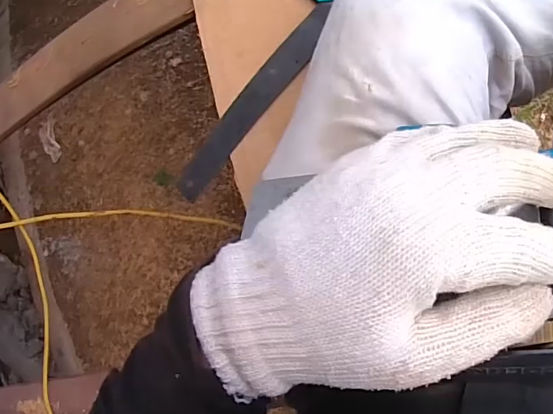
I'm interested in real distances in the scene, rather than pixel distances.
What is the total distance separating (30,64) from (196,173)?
0.390 m

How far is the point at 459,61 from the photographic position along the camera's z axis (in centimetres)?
31.4

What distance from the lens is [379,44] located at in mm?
300

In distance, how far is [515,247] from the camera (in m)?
0.165

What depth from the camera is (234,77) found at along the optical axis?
1.737 ft

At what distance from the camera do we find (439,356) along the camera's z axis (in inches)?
6.67

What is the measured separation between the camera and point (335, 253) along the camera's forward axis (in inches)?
6.92

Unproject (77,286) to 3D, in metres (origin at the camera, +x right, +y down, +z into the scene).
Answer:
(-0.898, 0.302, 1.993)

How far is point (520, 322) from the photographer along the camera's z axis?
168mm

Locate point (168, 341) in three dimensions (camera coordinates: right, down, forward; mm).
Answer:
(-51, 57, 208)

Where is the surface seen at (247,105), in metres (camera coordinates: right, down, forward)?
(-0.035, -0.111, 0.523)

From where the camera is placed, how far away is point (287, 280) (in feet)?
0.604

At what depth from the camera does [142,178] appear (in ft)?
5.867
